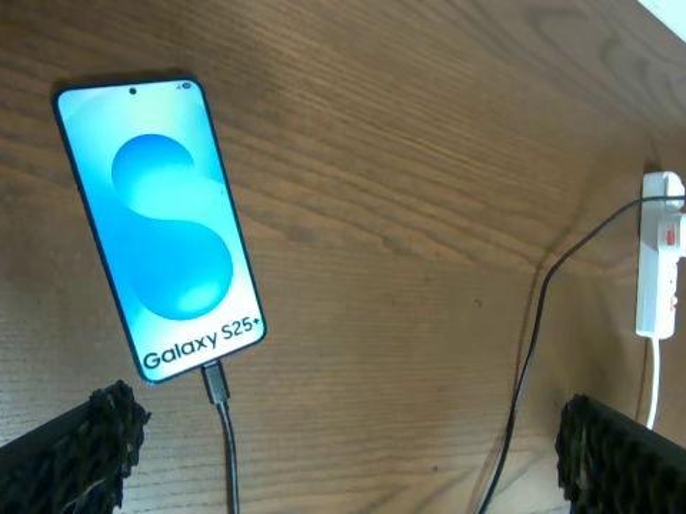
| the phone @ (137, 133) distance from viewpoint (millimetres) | 239 |
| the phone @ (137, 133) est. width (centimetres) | 7 |
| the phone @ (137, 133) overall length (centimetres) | 16 |
